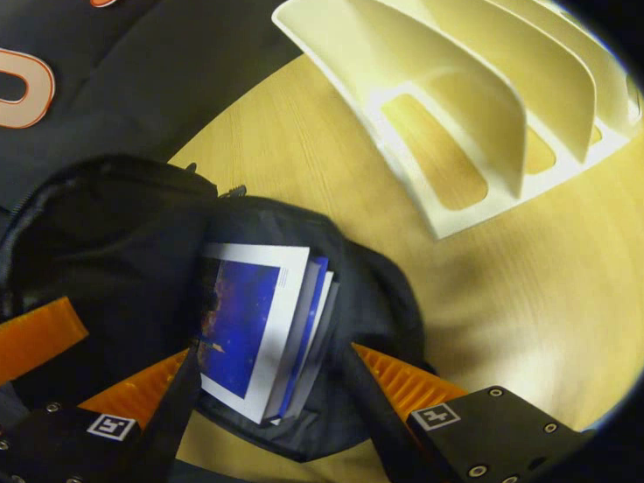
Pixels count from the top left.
Judge whether the point at column 437, row 155 lies more than 50 centimetres away from the camera.
[a] Yes
[b] No
Answer:
[b] No
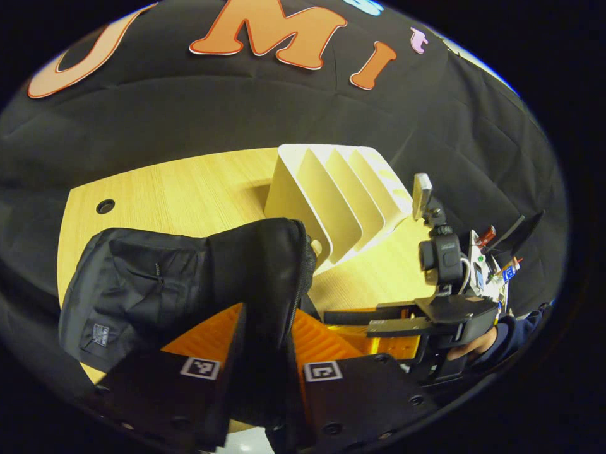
Judge whether the point at column 420, row 145 lies more than 50 centimetres away from the camera.
[a] No
[b] Yes
Answer:
[b] Yes
